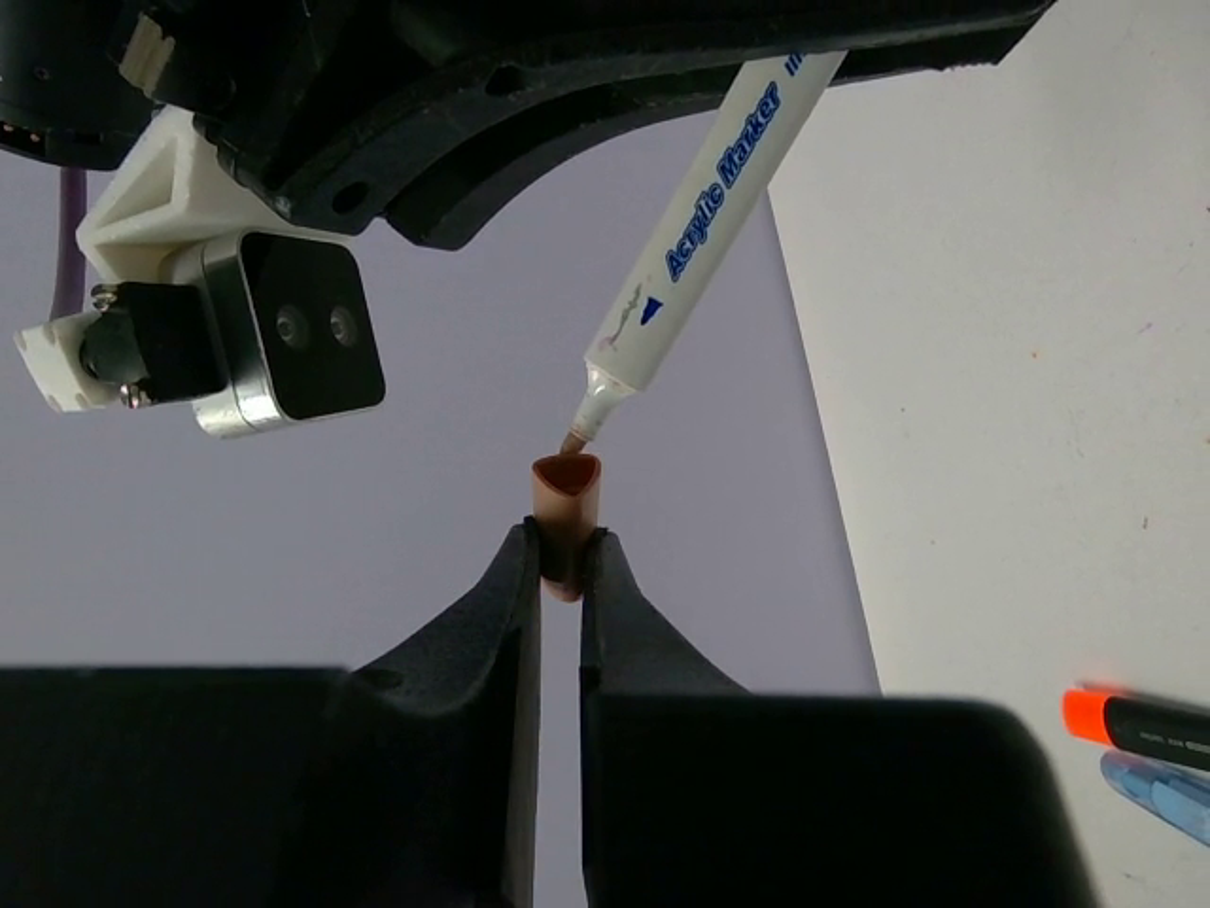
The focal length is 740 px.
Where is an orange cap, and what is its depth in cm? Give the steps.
Position in the image: (1082, 704)
Edge pixels: (1086, 691), (1088, 738)
Apparent size = √((1088 - 1086)² + (738 - 691)²) = 47 px
Physical size ≈ 2.5 cm
Distance = focal length · physical size / apparent size = 740 · 2.5 / 47 = 39.4 cm
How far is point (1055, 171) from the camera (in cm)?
37.2
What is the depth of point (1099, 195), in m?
0.349
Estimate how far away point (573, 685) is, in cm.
65.9
